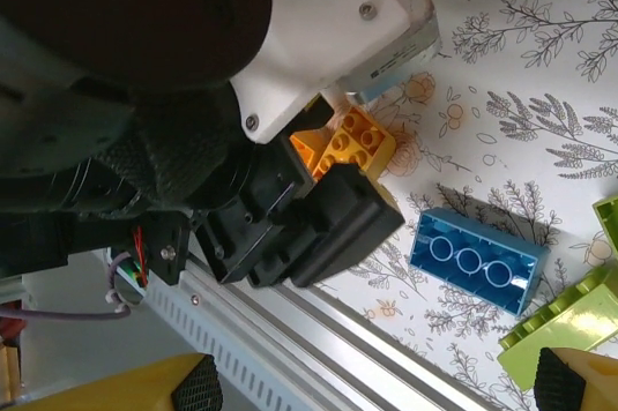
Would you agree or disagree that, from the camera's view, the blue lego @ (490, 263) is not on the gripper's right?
disagree
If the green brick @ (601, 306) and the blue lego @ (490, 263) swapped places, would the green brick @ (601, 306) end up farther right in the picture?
no
